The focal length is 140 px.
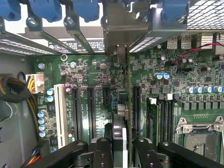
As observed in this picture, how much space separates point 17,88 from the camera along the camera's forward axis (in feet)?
0.47

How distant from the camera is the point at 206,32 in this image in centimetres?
15.5

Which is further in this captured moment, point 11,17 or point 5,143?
point 5,143

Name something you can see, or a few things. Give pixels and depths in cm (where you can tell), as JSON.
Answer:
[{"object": "CPU socket", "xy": [199, 136], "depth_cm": 19.9}, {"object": "gpu", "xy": [129, 105]}]

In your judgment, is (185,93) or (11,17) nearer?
(11,17)

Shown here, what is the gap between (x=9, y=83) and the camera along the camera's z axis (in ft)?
0.44

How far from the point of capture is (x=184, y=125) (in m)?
0.19

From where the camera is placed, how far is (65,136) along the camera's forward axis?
7.22 inches

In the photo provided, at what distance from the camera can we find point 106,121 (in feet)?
0.63

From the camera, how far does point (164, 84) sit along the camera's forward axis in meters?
0.19

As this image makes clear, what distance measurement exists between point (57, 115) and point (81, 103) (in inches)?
1.32

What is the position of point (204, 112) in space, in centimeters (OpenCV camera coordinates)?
(13.4, 3.8, 19.7)

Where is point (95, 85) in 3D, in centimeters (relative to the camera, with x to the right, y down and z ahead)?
(-2.3, 0.0, 18.7)

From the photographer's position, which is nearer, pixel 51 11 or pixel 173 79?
pixel 51 11

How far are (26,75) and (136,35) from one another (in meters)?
0.14

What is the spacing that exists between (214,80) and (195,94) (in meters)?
0.03

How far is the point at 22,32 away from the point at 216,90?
0.754 feet

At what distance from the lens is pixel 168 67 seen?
188mm
